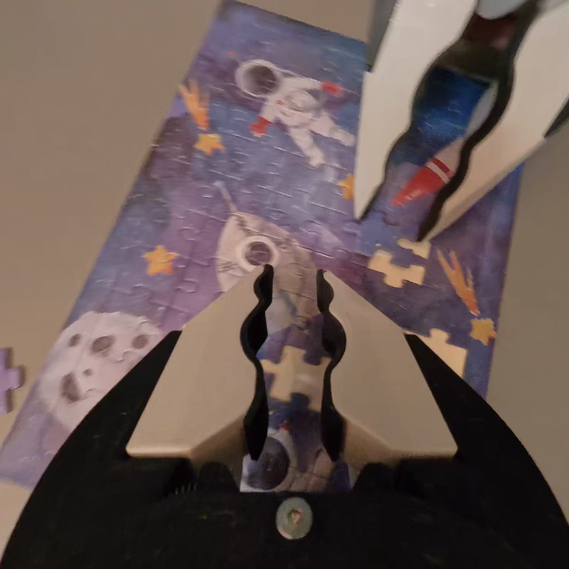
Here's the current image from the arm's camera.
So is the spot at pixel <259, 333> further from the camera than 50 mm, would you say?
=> yes
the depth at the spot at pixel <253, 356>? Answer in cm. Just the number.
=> 8.8
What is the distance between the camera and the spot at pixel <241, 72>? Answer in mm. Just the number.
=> 206
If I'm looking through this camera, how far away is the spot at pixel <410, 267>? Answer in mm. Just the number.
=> 172
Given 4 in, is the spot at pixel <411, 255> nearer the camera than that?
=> no
